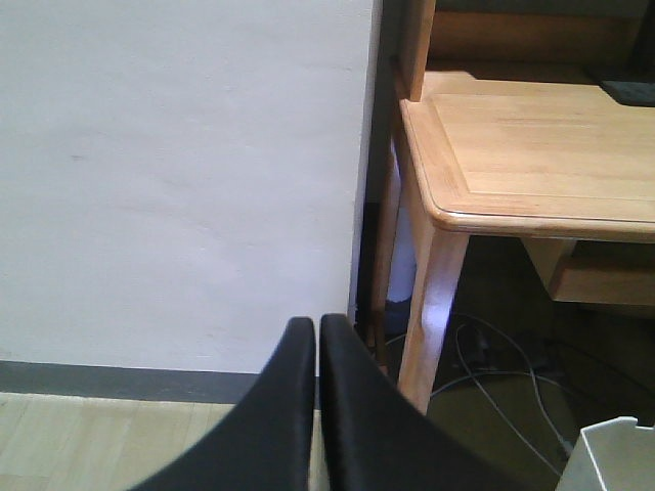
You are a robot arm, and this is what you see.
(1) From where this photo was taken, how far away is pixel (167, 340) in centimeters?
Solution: Somewhere near 105.2 cm.
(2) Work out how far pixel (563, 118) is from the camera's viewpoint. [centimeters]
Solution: Close to 69.9 cm.
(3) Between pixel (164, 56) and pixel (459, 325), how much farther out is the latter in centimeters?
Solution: About 68.1 cm.
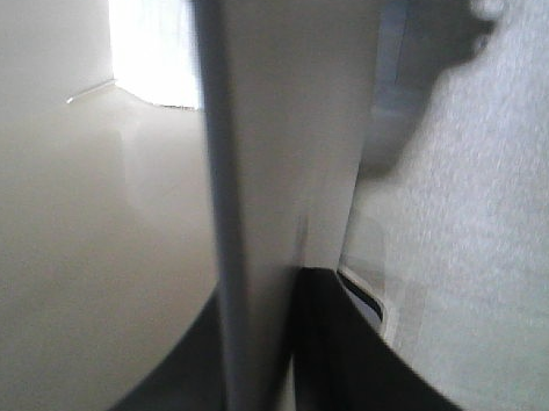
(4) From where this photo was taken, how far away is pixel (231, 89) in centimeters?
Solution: Somewhere near 7.4 cm.
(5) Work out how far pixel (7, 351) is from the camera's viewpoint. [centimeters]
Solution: Close to 25.4 cm.
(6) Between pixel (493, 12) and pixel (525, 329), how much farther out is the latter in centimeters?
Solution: About 11.1 cm.
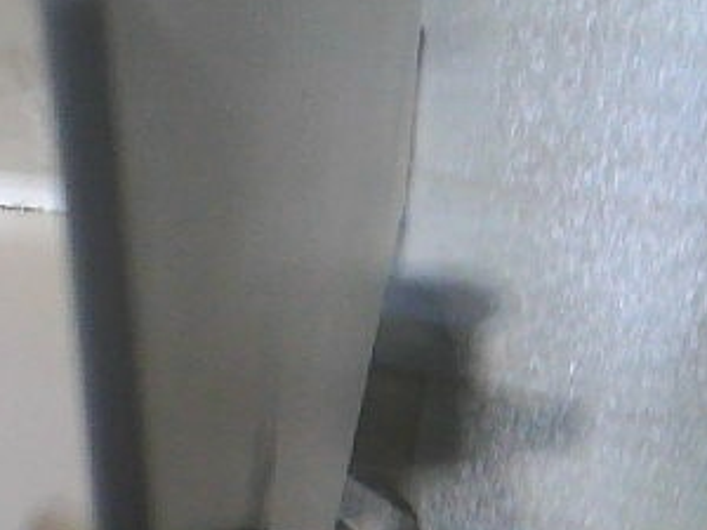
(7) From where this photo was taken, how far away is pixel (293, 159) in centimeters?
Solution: Somewhere near 14.0 cm.
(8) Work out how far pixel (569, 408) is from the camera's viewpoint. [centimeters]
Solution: Close to 69.7 cm.
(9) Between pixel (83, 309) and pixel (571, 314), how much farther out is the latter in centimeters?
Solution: About 62.1 cm.
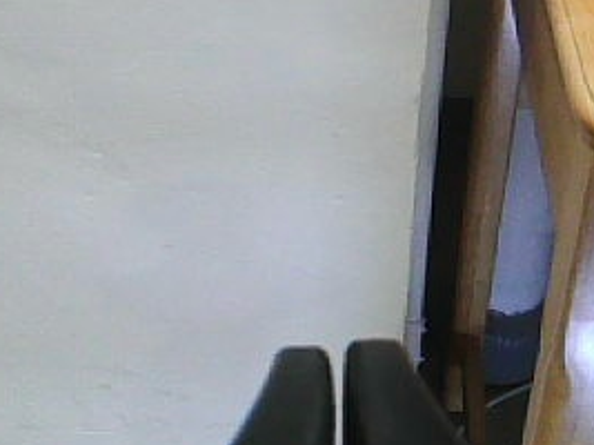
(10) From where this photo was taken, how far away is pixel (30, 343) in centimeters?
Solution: Somewhere near 102.9 cm.
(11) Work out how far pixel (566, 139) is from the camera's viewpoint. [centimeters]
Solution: Close to 56.1 cm.
